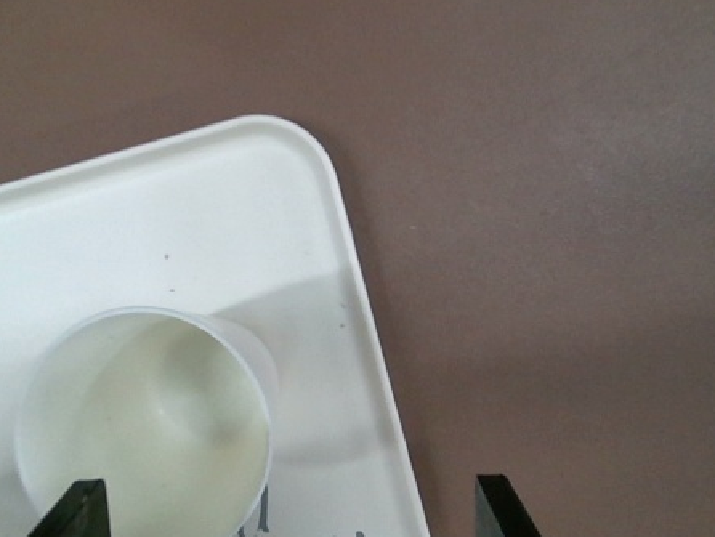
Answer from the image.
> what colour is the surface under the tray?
Dull brown
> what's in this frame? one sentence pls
A cup sits on the corner of a tray on a plain flat surface, with two dark gripper tips poking in at the bottom edge.
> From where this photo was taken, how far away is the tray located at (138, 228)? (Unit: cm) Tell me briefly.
Roughly 26.0 centimetres.
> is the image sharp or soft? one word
Soft
